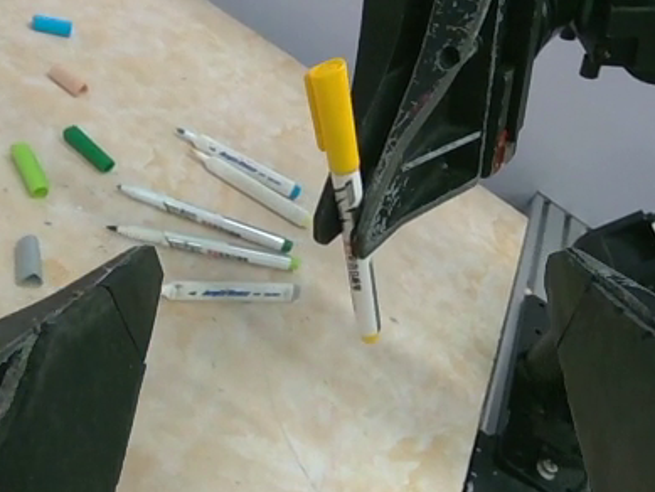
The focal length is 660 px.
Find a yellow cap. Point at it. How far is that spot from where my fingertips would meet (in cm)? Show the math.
Where the fingertips would meet: at (354, 264), depth ≈ 14.9 cm
Yellow cap: at (329, 78), depth ≈ 20.6 cm
Ahead = object depth - fingertip depth = 20.6 - 14.9 = 5.7 cm
Right of the fingertips ≈ -0.8 cm
Down from the fingertips ≈ -5.1 cm
Total distance = sqrt(ahead^2 + right^2 + down^2) = sqrt(5.7^2 + (-0.8)^2 + (-5.1)^2) = 7.7 cm
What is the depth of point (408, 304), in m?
0.519
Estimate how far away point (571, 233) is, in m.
0.751
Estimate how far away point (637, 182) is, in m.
0.738
